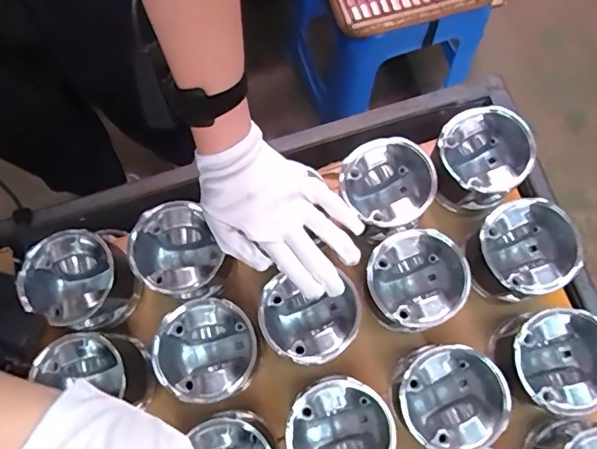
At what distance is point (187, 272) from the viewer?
48.1 cm

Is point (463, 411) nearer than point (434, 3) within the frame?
Yes

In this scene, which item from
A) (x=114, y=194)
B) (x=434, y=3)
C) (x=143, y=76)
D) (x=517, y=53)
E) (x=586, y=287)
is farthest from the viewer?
(x=517, y=53)

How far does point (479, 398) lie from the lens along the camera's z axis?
46.5 cm

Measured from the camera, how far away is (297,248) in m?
0.46

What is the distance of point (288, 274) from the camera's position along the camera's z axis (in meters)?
0.46

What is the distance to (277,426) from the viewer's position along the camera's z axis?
511 millimetres

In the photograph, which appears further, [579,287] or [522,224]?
[579,287]

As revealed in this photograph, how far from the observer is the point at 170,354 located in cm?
48.5

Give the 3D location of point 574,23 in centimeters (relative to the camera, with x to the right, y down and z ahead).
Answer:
(74.6, -54.3, 134.3)

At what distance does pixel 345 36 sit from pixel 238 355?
0.62m

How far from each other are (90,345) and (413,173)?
36.6 cm

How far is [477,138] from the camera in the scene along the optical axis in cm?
52.5

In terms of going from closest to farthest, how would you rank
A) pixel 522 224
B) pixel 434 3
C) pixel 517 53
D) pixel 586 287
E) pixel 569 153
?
pixel 522 224 < pixel 586 287 < pixel 434 3 < pixel 569 153 < pixel 517 53

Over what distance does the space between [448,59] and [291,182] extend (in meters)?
0.91

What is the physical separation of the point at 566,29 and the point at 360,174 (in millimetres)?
1175

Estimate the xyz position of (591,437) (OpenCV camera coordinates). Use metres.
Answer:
(0.254, 0.185, 0.425)

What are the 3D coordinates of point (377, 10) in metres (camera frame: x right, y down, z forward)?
(0.138, -0.374, 0.868)

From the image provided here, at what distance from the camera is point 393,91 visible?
4.143ft

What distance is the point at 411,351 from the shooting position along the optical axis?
0.52 meters

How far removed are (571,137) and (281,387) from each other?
1159mm

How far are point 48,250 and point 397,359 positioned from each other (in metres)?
0.37

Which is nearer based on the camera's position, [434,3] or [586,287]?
[586,287]
